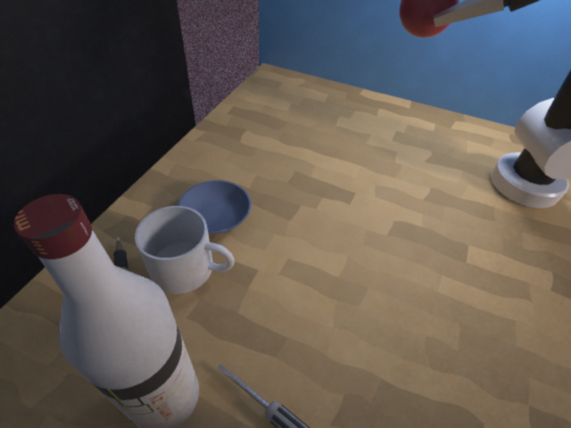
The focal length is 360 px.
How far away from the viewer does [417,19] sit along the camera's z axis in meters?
0.417

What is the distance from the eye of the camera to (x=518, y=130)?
626mm

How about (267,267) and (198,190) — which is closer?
(267,267)

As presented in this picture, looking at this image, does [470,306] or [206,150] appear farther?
[206,150]

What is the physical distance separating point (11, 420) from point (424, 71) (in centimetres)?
90.6

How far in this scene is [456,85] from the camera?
0.798 m

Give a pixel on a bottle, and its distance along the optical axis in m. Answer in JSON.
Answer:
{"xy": [111, 318], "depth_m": 0.228}

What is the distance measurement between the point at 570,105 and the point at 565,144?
0.056 meters

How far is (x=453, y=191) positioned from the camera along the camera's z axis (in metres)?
0.656

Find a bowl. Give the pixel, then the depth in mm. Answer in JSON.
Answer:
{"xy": [218, 204], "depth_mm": 597}

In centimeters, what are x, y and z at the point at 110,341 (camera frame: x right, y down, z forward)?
(-11.3, 8.2, 23.3)

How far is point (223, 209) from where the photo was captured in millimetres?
590

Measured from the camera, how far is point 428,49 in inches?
30.38

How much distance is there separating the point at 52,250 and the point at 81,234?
15 mm

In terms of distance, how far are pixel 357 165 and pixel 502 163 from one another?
262 millimetres

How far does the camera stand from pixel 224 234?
1.839 ft

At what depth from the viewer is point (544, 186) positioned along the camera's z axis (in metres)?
0.625

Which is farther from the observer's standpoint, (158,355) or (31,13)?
(31,13)

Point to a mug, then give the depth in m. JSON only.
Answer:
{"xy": [175, 241], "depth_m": 0.536}

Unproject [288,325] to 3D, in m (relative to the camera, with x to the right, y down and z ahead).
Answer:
(0.004, 0.143, 0.468)
